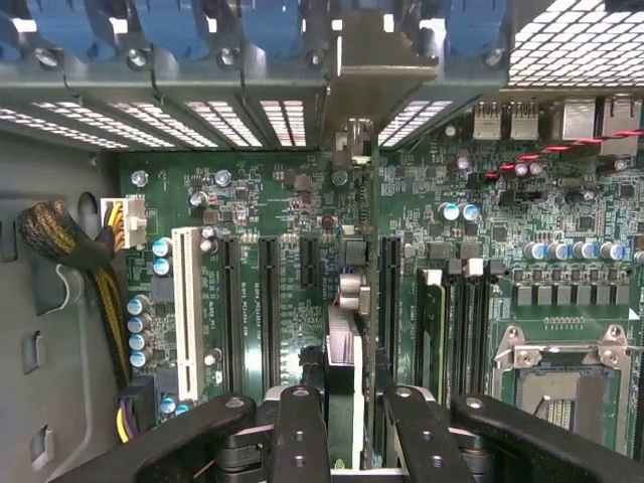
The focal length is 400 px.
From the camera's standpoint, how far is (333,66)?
87 millimetres

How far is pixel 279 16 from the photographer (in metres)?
0.074

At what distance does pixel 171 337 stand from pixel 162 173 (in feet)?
0.277

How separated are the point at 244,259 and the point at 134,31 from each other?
129 mm

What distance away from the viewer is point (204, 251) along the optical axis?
0.190m

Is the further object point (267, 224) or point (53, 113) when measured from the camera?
point (267, 224)

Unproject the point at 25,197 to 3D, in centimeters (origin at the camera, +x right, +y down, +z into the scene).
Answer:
(-10.7, -1.8, 14.2)

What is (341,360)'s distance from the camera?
0.125 meters

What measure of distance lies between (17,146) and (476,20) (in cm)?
15.0

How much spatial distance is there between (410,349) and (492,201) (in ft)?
0.289

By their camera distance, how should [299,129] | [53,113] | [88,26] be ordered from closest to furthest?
[88,26], [53,113], [299,129]

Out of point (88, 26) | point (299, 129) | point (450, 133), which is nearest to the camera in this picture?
point (88, 26)

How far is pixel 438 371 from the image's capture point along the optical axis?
0.670 ft

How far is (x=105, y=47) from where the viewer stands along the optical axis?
3.27 inches

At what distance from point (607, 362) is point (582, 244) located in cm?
6.5

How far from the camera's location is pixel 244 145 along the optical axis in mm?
184

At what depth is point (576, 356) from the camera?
21.0 cm

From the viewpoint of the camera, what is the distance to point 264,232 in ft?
0.664

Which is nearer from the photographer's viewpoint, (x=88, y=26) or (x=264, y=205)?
(x=88, y=26)

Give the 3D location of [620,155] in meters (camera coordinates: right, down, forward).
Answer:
(0.133, -0.041, 0.174)

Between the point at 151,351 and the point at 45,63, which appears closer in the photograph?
the point at 45,63

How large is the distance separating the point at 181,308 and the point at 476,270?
14.3 cm

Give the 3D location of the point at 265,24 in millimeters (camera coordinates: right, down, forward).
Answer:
(-11, -43, 76)
